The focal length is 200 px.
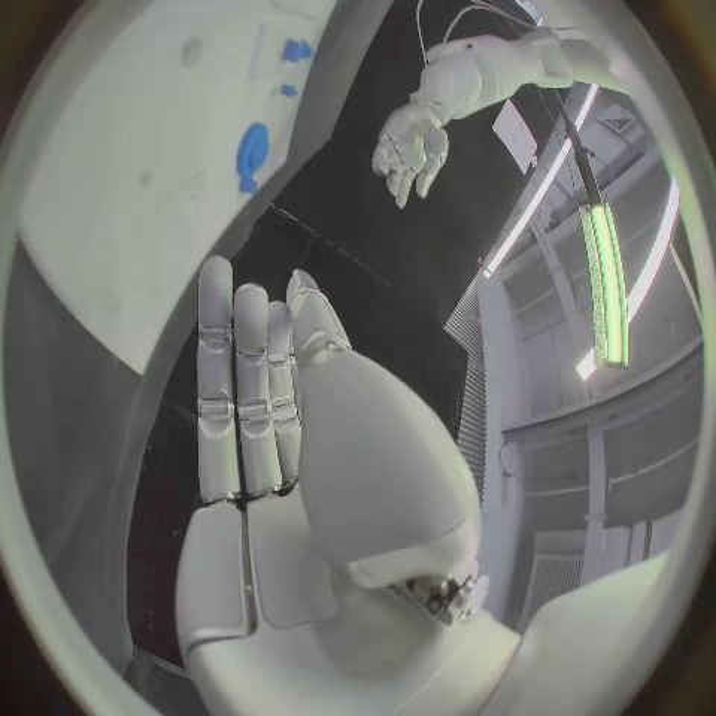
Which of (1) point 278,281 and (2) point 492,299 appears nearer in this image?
(1) point 278,281

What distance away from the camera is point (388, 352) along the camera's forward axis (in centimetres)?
97.8

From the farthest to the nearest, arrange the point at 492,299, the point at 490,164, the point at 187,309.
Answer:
the point at 492,299
the point at 490,164
the point at 187,309

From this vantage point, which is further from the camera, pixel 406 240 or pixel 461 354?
pixel 461 354

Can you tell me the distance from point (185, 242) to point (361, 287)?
0.874 metres

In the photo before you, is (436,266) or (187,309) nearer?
(187,309)

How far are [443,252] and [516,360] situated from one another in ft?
6.651

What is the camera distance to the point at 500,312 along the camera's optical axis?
2.138 meters

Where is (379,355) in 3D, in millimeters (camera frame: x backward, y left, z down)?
(-953, -140, -7)

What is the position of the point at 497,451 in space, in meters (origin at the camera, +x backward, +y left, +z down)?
(-1.432, -1.306, 0.666)

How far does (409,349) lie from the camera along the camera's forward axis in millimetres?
1032

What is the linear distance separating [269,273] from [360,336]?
1.548 ft

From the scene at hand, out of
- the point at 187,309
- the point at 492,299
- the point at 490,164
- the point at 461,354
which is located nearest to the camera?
the point at 187,309

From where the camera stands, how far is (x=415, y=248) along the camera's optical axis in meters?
0.948

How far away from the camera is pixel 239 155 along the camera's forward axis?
6.86 inches

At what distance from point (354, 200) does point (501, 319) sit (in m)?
2.300

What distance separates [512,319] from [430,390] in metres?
2.355

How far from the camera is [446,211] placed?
0.840 meters

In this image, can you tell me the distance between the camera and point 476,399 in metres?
1.432

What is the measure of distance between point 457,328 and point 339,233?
3.828 feet

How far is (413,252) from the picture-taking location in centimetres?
96.2

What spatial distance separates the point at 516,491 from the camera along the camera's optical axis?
4.771 ft

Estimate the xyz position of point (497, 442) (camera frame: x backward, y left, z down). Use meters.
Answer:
(-1.459, -1.319, 0.608)
